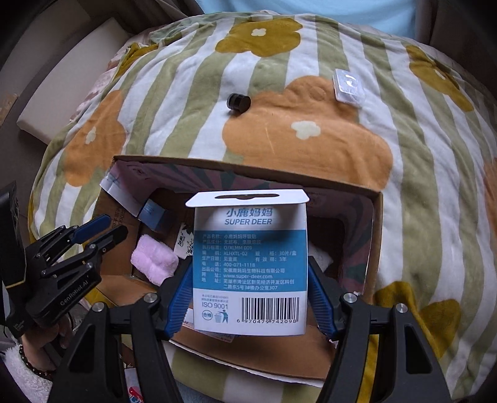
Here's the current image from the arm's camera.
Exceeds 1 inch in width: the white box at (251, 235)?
yep

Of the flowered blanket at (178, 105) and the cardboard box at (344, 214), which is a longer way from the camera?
flowered blanket

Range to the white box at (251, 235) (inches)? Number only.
4.0

